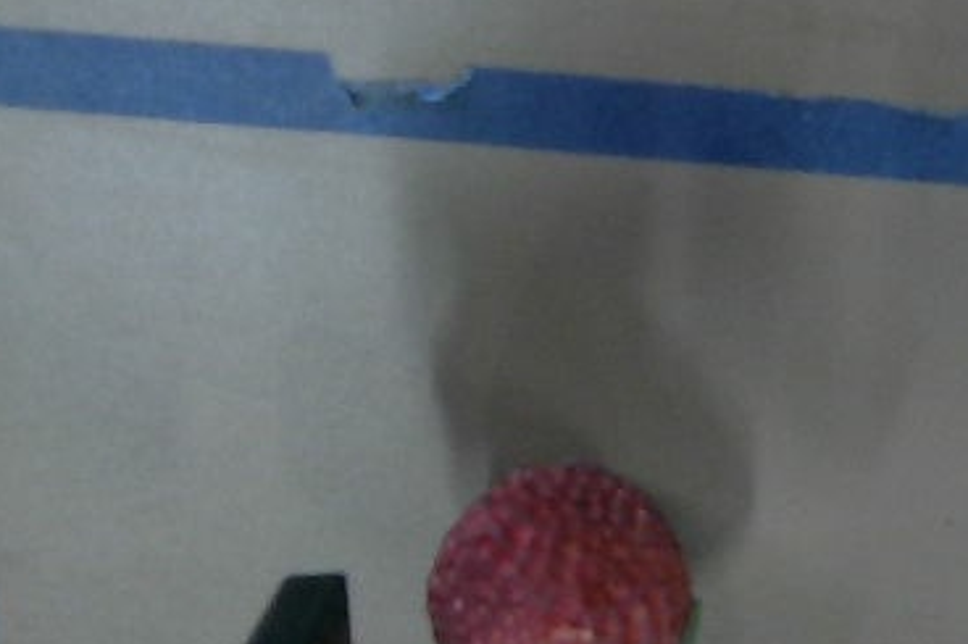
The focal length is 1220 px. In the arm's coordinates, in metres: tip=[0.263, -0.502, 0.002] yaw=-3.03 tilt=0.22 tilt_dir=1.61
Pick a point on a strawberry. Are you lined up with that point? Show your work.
Strawberry: pixel (556, 598)
Going straight down, the gripper lands at: (712, 562)
Gap right in the picture ≈ -0.019 m
Gap up in the picture ≈ 0.017 m (as if seen from straight overhead; perspective puts the point's pixel below the landing spot)
Picture right, in the arm's axes = (cos(yaw), sin(yaw)) = (cos(-3.03), sin(-3.03)) = (-0.994, -0.111)
Picture up, in the arm's axes = (-sin(yaw), cos(yaw)) = (0.111, -0.994)
Move = gap right × picture right + gap up × picture up = -0.019 × (-0.994, -0.111) + 0.017 × (0.111, -0.994) = (0.021, -0.015) m
Target = tip + move = (0.263, -0.502) + (0.021, -0.015) = (0.284, -0.517) m
Length of the move = √(0.021² + (-0.015)²) = 0.026 m
Lined up (within 0.02 m)? 0.026 ≥ 0.02, so no
